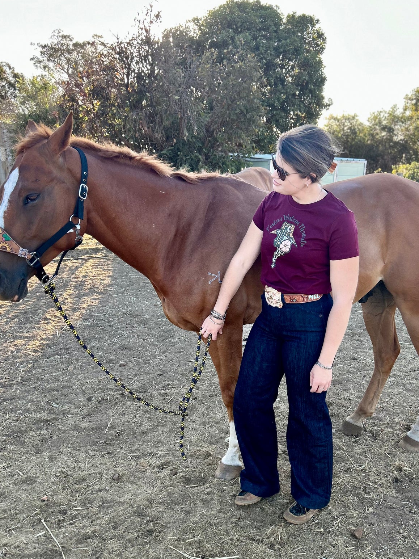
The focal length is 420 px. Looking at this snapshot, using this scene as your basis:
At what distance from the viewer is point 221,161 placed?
380 inches

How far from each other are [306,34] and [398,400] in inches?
966

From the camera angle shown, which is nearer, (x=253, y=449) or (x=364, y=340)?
(x=253, y=449)

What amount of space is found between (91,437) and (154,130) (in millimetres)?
7097

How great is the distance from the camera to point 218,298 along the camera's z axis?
7.30 ft

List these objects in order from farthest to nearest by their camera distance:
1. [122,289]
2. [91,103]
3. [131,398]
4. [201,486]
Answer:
[91,103]
[122,289]
[131,398]
[201,486]

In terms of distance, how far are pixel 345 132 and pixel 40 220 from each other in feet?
100

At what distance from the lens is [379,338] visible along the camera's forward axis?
3.29m

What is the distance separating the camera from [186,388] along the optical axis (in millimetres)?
3778

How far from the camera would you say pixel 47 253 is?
236 cm

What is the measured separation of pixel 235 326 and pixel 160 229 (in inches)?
28.9

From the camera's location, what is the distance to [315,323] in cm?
198

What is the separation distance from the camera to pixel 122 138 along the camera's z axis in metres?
8.88

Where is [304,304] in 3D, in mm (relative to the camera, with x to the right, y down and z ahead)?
(459, 123, 1995)

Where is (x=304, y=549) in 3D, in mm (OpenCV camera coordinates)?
(492, 1402, 2061)

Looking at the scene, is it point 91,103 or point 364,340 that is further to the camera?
point 91,103

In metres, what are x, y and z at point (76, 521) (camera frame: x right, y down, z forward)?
(-0.75, 1.36, 2.26)

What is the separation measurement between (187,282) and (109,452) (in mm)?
1401

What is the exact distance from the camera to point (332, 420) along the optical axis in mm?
3265

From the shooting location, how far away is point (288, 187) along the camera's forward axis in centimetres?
189

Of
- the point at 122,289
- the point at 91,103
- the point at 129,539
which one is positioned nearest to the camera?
the point at 129,539

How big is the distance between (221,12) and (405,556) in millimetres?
25171

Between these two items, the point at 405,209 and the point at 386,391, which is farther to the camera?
the point at 386,391
